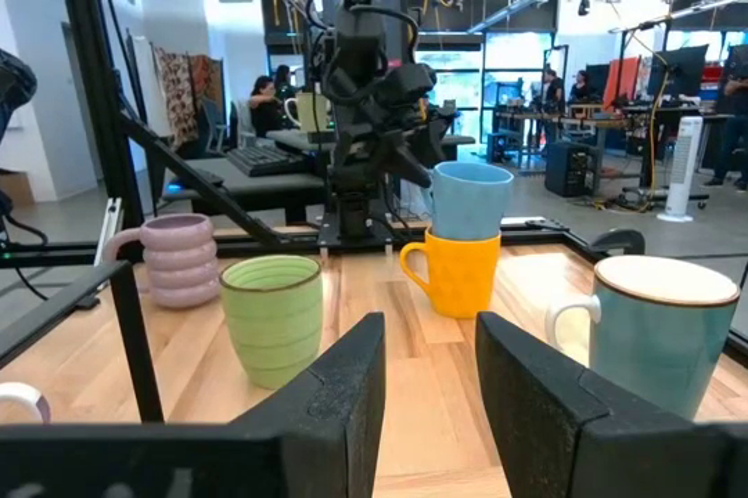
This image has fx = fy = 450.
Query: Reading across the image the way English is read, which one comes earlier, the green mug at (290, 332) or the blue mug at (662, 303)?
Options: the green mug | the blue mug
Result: the green mug
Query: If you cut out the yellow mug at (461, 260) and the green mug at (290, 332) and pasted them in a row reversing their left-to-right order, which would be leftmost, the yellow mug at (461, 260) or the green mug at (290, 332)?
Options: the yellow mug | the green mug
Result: the yellow mug
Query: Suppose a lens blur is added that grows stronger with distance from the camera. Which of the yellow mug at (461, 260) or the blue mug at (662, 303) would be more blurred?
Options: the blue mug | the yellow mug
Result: the yellow mug
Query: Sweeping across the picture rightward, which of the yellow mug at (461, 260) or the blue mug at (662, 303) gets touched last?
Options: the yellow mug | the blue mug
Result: the blue mug
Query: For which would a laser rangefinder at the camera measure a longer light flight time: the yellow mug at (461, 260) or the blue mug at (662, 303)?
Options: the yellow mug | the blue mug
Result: the yellow mug
